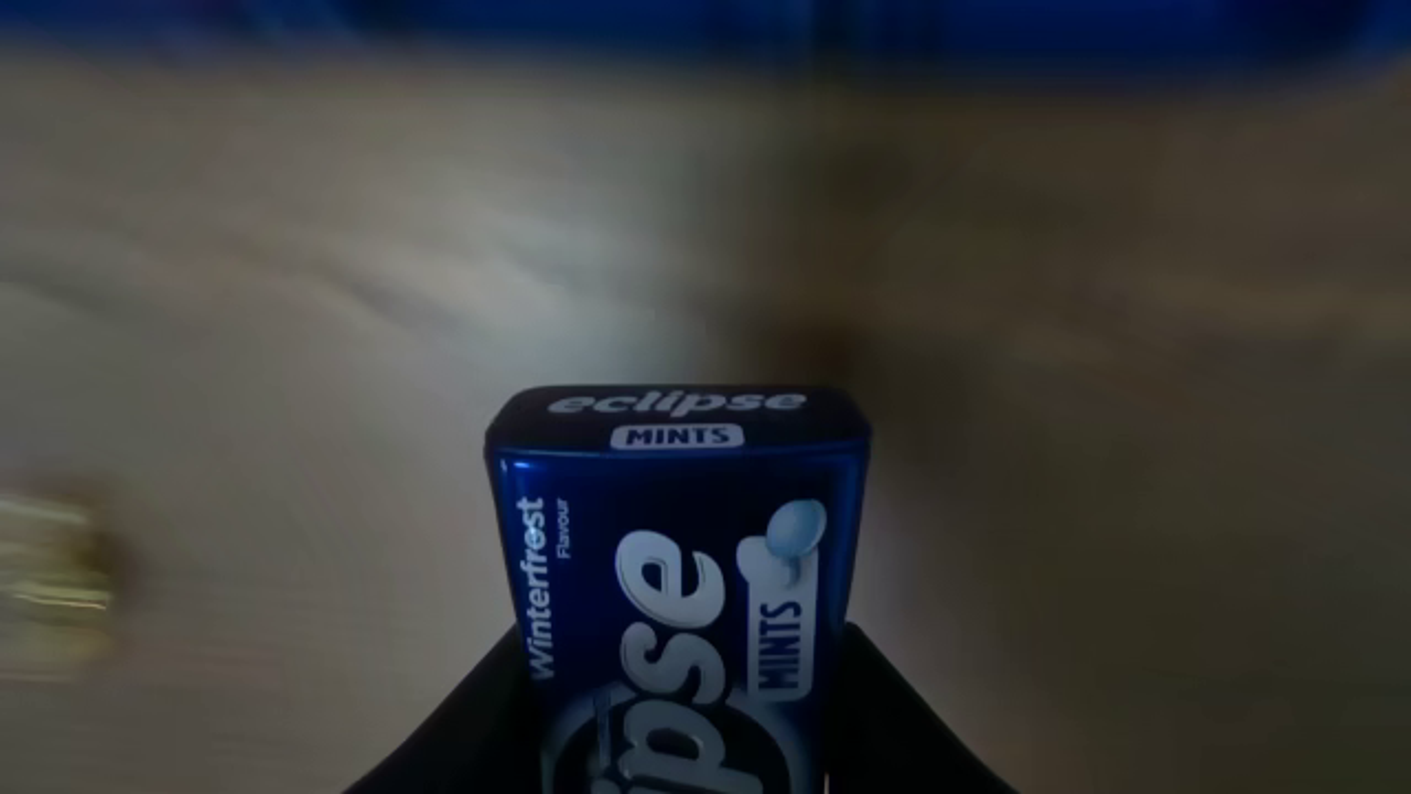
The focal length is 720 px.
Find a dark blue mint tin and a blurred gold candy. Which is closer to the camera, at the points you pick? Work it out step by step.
Dark blue mint tin: pixel (671, 585), depth ≈ 7.2 cm
Blurred gold candy: pixel (45, 578), depth ≈ 19.9 cm
Depths: 7.2 < 19.9
Closer to the camera: dark blue mint tin
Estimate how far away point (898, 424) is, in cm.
17.9
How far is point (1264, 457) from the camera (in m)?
0.176
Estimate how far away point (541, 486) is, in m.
0.071
